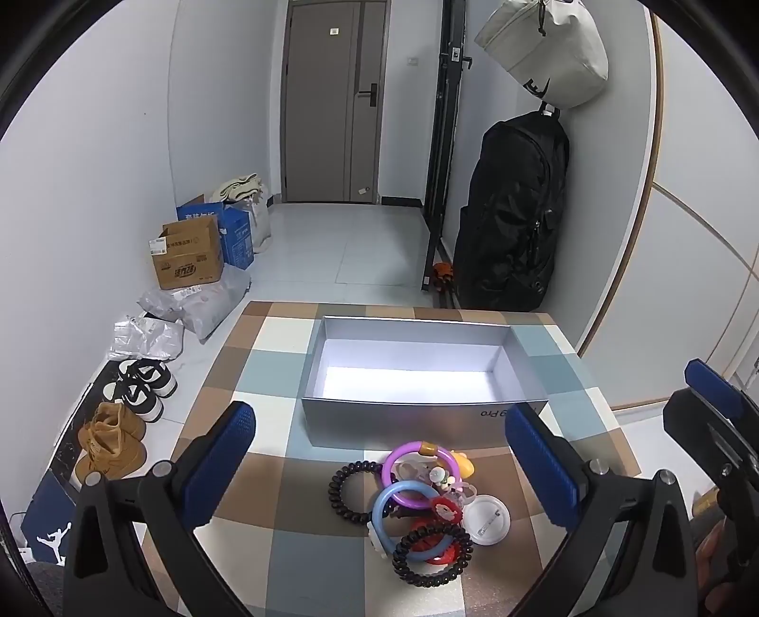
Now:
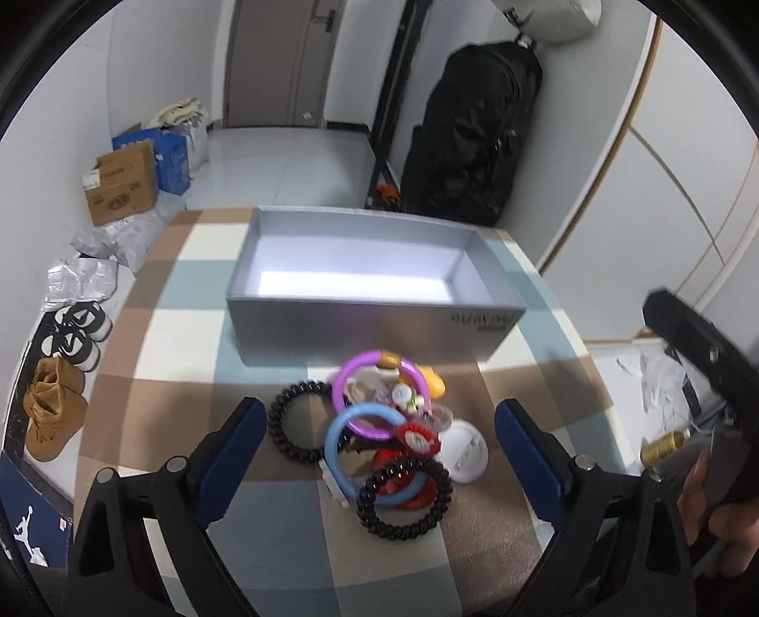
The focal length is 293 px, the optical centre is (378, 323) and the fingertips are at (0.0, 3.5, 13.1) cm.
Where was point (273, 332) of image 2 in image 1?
[337, 422]
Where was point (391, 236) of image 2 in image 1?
[438, 338]
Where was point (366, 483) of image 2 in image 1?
[401, 540]
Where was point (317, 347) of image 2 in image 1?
[372, 434]
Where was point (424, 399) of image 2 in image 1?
[455, 479]
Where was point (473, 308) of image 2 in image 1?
[501, 405]
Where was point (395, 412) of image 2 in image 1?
[431, 488]
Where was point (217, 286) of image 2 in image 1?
[288, 375]
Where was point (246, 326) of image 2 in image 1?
[316, 417]
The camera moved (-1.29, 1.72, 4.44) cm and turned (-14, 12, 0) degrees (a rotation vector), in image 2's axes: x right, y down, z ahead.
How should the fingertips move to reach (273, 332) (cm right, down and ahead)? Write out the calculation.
Match in image 1: (337, 422)
Lens distortion: too large to triangulate
Depth by eye ≈ 15.7 cm
Right of the camera ≈ -5.9 cm
Down from the camera ≈ 0.5 cm
From the fingertips = (right, down, depth) − fingertips = (-5.9, 0.5, 15.7) − (0.0, 3.5, 13.1) = (-5.9, -3.0, 2.6) cm
Is that point where the fingertips would close? no
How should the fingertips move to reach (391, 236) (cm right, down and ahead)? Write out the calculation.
Match in image 1: (438, 338)
Lens distortion: too large to triangulate
Depth by eye ≈ 23.2 cm
Right of the camera ≈ 1.0 cm
Down from the camera ≈ -7.1 cm
From the fingertips = (right, down, depth) − fingertips = (1.0, -7.1, 23.2) − (0.0, 3.5, 13.1) = (1.0, -10.6, 10.1) cm
Is that point where the fingertips would close? no
